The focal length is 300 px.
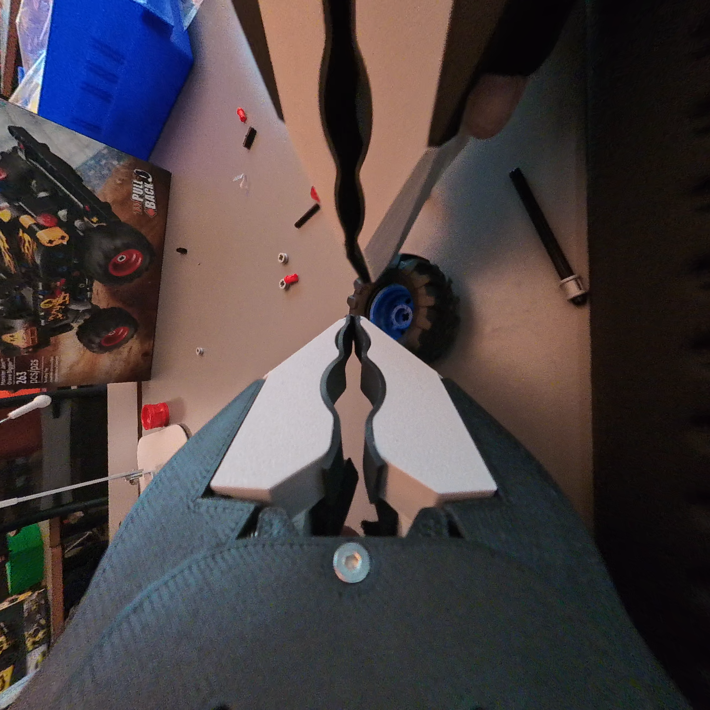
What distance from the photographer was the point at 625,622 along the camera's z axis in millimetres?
46

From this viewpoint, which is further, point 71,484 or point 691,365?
point 71,484

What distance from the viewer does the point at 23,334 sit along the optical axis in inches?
11.70

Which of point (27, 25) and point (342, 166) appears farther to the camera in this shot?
point (27, 25)

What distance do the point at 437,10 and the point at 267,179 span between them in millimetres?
205

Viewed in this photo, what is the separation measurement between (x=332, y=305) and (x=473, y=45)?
0.142m

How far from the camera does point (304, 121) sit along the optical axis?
0.099 m

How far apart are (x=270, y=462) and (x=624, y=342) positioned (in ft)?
0.374

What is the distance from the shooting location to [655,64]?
8.9 cm

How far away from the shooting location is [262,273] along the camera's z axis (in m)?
0.243

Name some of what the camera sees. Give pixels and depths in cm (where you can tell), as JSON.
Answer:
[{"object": "blue bin", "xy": [115, 68], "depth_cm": 29.6}, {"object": "Lego box", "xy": [76, 249], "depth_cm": 30.8}, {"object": "red cylinder", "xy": [155, 416], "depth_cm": 35.1}, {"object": "black axle", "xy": [545, 234], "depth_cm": 11.8}, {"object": "blue hub", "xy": [408, 310]}]

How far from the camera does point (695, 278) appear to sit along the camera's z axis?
3.30 inches

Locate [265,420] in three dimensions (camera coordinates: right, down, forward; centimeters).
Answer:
(-2.4, 1.8, 8.1)

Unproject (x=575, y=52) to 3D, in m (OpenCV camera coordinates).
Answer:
(0.086, -0.118, 0.116)

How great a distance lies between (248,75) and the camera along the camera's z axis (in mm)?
252

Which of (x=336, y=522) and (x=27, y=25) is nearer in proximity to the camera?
(x=336, y=522)

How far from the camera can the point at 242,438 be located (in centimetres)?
7.6

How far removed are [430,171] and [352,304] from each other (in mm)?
75
